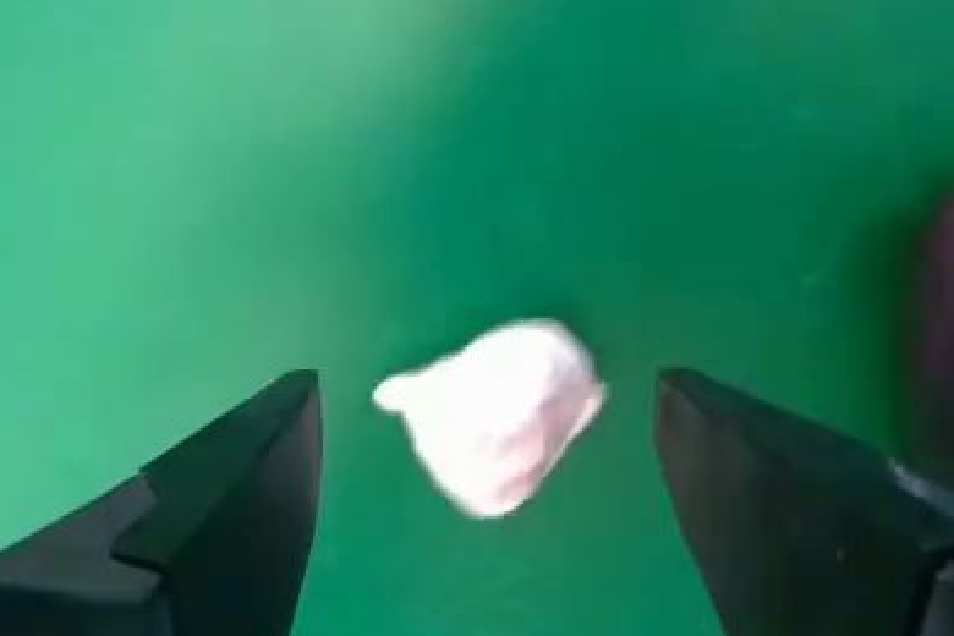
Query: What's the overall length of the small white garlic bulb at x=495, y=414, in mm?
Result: Roughly 37 millimeters.
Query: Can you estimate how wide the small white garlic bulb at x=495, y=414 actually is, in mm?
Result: Roughly 26 millimeters.
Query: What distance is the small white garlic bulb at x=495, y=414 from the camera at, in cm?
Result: Roughly 13.1 centimeters.
